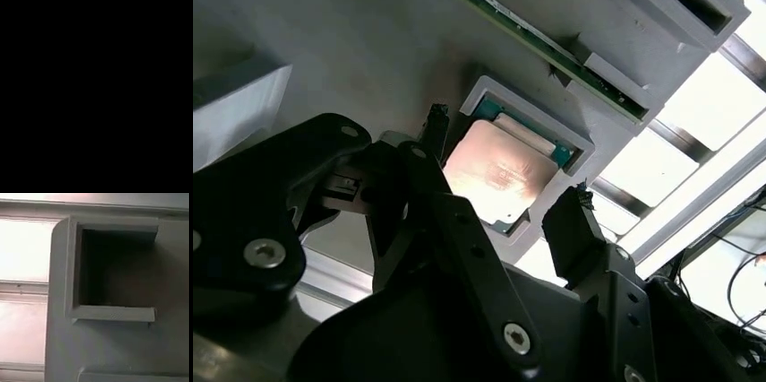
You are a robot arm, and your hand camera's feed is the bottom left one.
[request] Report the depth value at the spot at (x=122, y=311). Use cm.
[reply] Close to 13.5 cm.
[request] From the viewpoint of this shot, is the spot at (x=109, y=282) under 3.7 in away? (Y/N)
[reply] N
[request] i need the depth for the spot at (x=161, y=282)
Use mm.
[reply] That's 172 mm.
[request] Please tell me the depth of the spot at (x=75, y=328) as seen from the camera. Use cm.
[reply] Its depth is about 17.3 cm.
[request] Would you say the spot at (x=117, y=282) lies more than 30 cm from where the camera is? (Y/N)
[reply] N
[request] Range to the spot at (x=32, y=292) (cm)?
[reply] That's 18.7 cm.
